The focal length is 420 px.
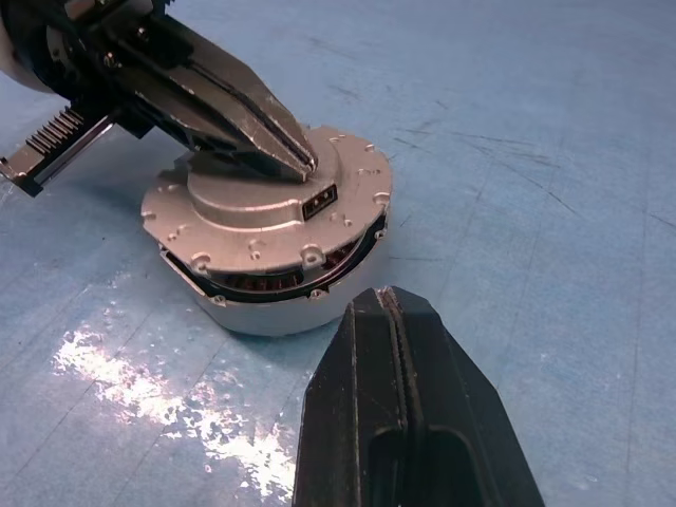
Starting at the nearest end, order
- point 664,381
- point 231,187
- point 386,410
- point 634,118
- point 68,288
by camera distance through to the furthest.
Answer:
1. point 386,410
2. point 231,187
3. point 664,381
4. point 68,288
5. point 634,118

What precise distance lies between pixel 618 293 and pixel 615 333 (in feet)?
0.072

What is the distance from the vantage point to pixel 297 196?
14.1cm

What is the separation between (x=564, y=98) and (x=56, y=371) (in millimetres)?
327

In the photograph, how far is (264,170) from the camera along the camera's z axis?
0.463 feet

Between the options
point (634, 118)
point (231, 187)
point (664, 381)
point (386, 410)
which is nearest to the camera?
point (386, 410)

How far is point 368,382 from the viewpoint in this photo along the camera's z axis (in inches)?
2.56

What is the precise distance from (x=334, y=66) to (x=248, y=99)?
0.632ft

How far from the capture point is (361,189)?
0.513 feet

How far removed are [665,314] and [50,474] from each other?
258 millimetres

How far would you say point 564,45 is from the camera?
1.025ft

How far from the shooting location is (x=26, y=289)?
19.5 cm

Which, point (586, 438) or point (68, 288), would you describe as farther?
point (68, 288)

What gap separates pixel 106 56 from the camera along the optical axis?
14.3 centimetres

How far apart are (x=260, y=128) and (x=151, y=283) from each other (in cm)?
10.5

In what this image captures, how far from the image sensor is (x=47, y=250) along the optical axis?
209mm

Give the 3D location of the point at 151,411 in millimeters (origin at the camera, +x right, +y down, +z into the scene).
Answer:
(-70, 62, 162)

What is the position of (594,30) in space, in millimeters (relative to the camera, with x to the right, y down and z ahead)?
(207, -175, 324)

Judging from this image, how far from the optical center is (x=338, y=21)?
34.2 centimetres

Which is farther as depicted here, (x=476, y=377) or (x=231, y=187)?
(x=231, y=187)

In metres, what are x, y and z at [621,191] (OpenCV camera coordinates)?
(0.159, -0.033, 0.226)

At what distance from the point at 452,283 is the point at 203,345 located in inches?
4.54

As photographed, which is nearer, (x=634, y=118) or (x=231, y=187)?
(x=231, y=187)
